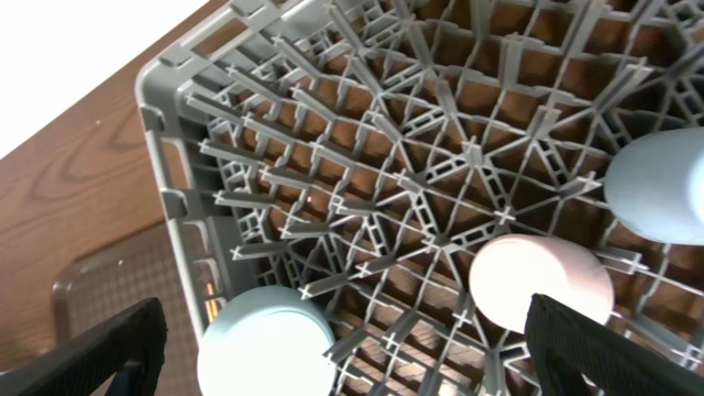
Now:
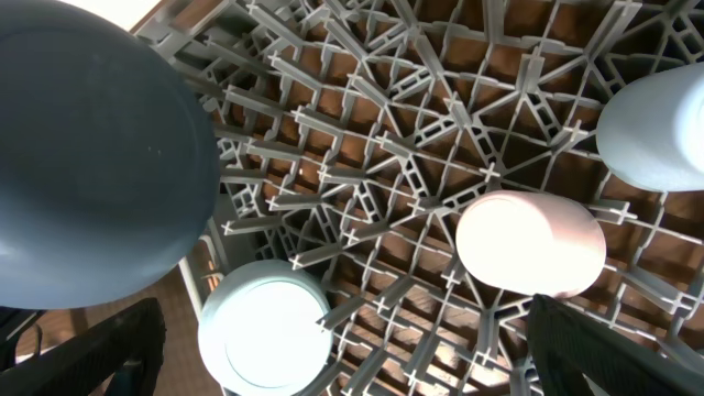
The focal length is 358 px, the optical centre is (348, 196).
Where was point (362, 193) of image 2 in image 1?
[371, 224]
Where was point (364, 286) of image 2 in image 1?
[368, 318]
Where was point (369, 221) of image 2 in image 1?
[376, 253]
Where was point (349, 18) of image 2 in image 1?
[367, 55]
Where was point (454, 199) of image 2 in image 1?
[463, 237]
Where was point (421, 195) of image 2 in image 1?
[430, 230]
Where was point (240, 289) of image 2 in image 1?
[247, 317]
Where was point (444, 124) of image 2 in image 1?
[456, 163]
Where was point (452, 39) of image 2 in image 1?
[466, 82]
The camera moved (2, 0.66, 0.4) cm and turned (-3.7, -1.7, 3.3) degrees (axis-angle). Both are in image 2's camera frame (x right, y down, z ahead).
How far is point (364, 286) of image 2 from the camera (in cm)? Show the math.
Match in image 1: (368, 318)
Lens distortion: small
Without the rotation = (368, 318) rotated by (3.7, 1.7, -3.3) degrees = (384, 291)
Shift in x = 384 - 364 = 20 px
Pixels from centre = 384 - 348 = 36 px
Depth = (focal length * move right - pixels from centre * move ahead) / shift = (358 * 2 - 36 * 0.4) / 20 = (716 - 14.4) / 20 = 701.6 / 20 = 35.1 cm
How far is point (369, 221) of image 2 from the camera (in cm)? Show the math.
Match in image 1: (376, 253)
Lens distortion: small
Without the rotation = (376, 253) rotated by (3.7, 1.7, -3.3) degrees = (389, 228)
Shift in x = 389 - 369 = 20 px
Pixels from centre = 389 - 348 = 41 px
Depth = (focal length * move right - pixels from centre * move ahead) / shift = (358 * 2 - 41 * 0.4) / 20 = (716 - 16.4) / 20 = 699.6 / 20 = 35.0 cm
